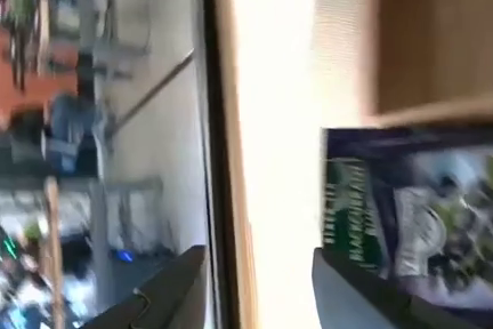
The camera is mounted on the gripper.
Fingertips to the dark tea sachet located at [459, 226], what's the distance?
A) 6.4 cm B) 3.1 cm C) 1.6 cm

A

